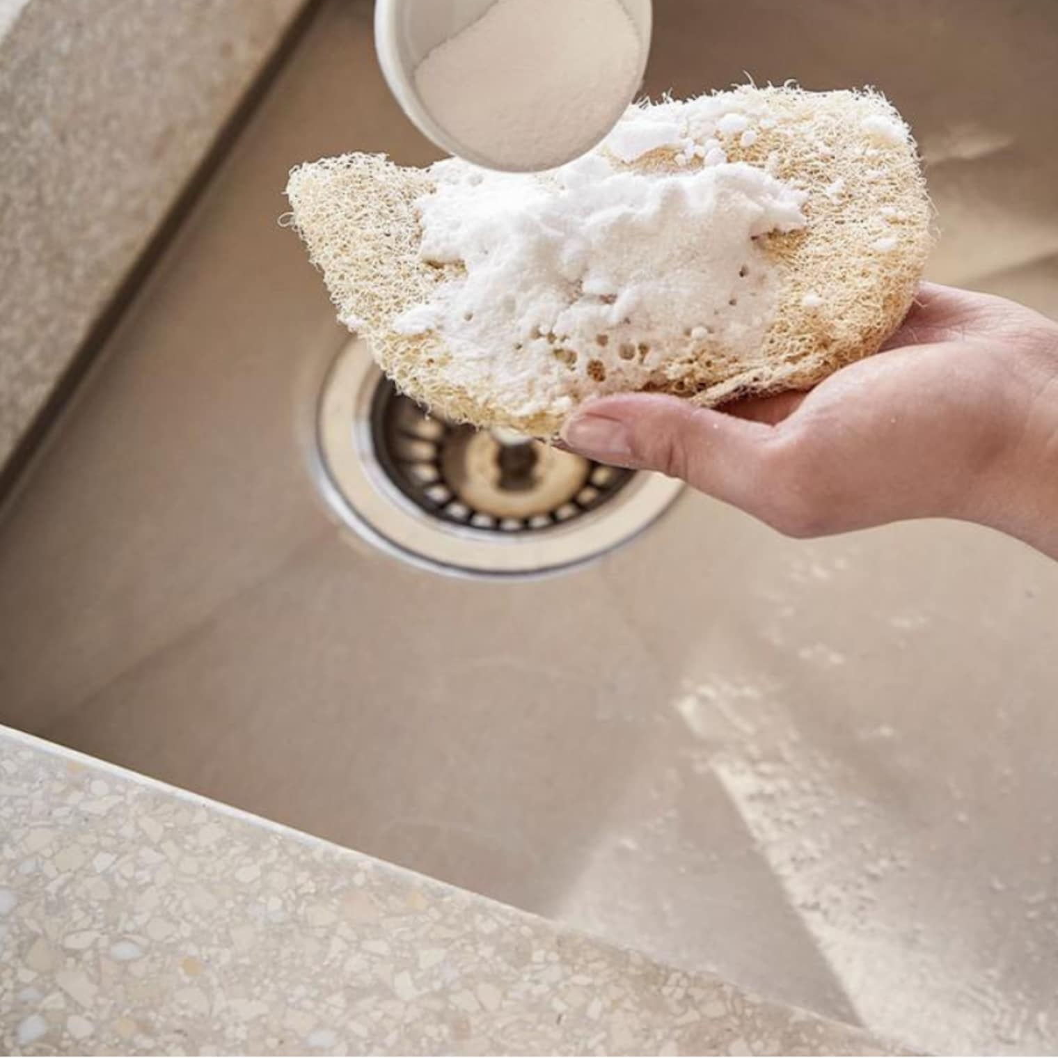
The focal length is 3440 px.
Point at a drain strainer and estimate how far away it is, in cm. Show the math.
Pixel: (466, 484)
Opposite edges: (318, 435), (633, 534)
Size in pixels = √((633 − 318)² + (534 − 435)²) = 330 px
True size ≈ 9.5 cm
Depth = focal length × true size / size in pixels = 3440 × 9.5 / 330 = 99.0 cm
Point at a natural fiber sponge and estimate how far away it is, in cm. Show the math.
Pixel: (630, 258)
Opposite edges: (333, 292), (926, 218)
Size in pixels = √((926 − 333)² + (292 − 218)²) = 598 px
True size ≈ 14.9 cm
Depth = focal length × true size / size in pixels = 3440 × 14.9 / 598 = 85.7 cm
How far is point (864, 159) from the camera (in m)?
0.887
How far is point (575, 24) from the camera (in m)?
0.844
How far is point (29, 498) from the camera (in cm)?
97.4
